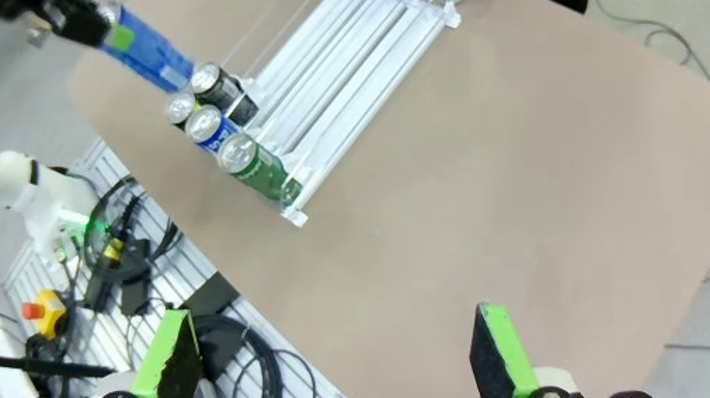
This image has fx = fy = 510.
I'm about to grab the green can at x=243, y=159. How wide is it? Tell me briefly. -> It's about 4.5 cm across.
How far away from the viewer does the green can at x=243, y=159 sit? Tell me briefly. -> 58.2 cm or so.
